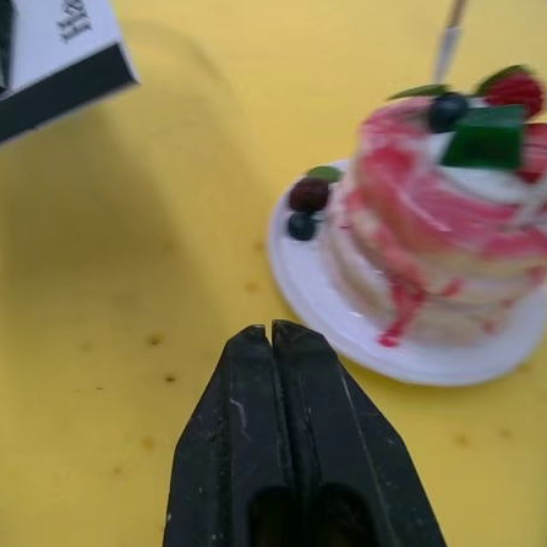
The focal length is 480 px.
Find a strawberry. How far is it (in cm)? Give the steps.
Pixel: (514, 85)
Endpoints: (486, 79), (545, 98)
Size in pixels = √((545 − 486)² + (98 − 79)²) = 62 px
Physical size ≈ 1.9 cm
Distance = focal length × physical size / size in pixels = 480 × 1.9 / 62 = 14.7 cm
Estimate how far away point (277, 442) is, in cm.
6.3
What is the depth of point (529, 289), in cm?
16.0
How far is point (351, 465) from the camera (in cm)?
6.0
